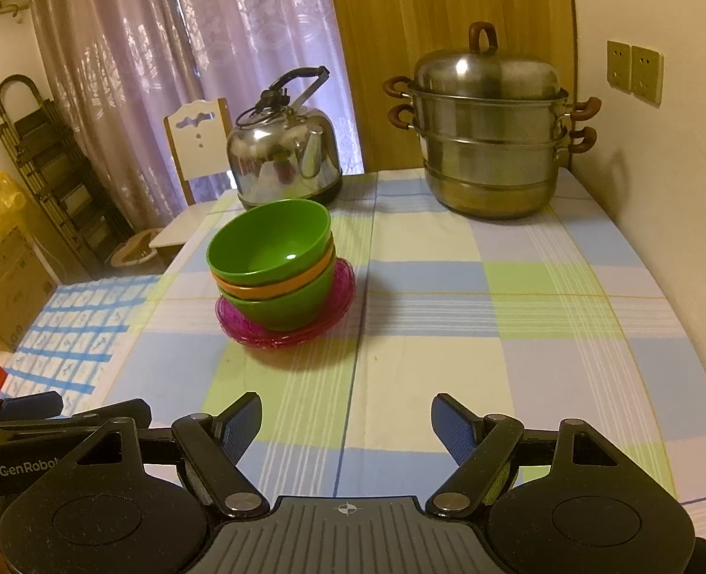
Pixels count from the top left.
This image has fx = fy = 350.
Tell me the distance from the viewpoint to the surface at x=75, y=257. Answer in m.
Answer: It's 1.674m away.
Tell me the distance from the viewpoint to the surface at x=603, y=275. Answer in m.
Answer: It's 0.442m away.
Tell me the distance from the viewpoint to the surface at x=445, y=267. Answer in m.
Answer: It's 0.512m away.
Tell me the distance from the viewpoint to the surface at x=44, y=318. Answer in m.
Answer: It's 1.126m away.
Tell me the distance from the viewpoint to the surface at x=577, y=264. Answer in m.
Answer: It's 0.470m away.
